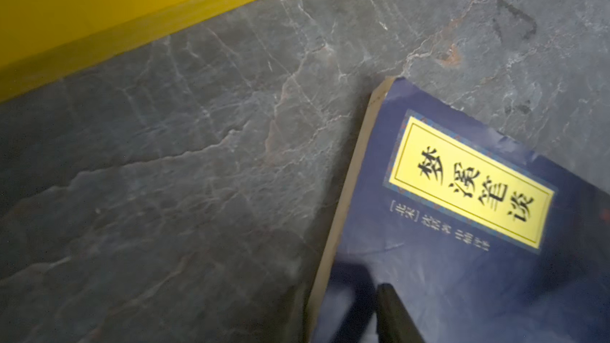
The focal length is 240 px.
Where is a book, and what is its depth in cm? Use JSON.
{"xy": [511, 256], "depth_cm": 11.5}
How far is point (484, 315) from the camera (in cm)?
10.7
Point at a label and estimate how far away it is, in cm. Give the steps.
Position in the image: (439, 170)
Edges: (459, 214), (486, 155)
Apparent size = √((486 - 459)² + (214 - 155)²) = 65 px
Real size ≈ 3.0 cm
Depth = focal length × real size / apparent size = 240 × 3.0 / 65 = 11.1 cm
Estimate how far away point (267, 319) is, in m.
0.095
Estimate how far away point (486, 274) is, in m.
0.110
